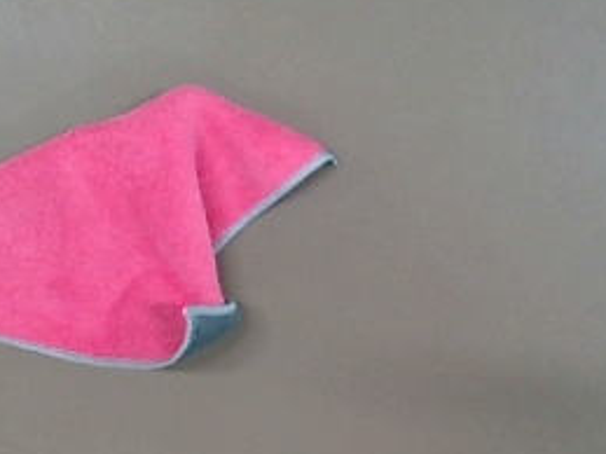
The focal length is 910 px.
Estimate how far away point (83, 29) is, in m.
0.538
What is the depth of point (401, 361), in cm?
58.0
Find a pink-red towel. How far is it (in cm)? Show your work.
Position in the image: (73, 251)
Opposite edges: (61, 137), (164, 365)
Apparent size = √((164 − 61)² + (365 − 137)²) = 250 px
True size ≈ 15.2 cm
Depth = focal length × true size / apparent size = 910 × 15.2 / 250 = 55.3 cm
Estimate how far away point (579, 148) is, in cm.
55.4
